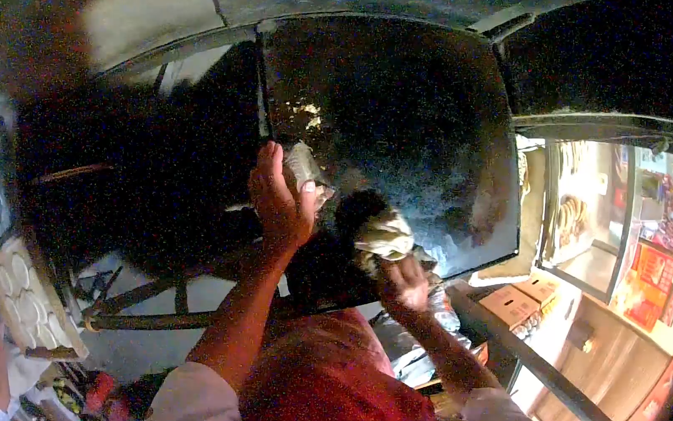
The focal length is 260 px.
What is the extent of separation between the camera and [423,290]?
0.442m

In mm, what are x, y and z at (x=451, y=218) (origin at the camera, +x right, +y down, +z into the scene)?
(253, 16, 526)

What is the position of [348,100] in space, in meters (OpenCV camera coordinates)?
(0.025, -0.205, 0.452)

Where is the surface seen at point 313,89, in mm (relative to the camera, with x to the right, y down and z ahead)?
(-39, -224, 440)

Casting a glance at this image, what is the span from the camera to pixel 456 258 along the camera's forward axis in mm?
545

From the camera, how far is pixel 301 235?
38.9 centimetres

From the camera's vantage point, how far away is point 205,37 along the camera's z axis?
0.405 metres

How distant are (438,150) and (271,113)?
342 mm

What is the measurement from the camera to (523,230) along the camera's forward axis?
0.860m

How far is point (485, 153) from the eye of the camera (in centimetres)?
52.6

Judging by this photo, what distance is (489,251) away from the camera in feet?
1.850

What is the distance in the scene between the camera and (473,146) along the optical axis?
1.703 feet

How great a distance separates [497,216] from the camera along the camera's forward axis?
1.820 feet
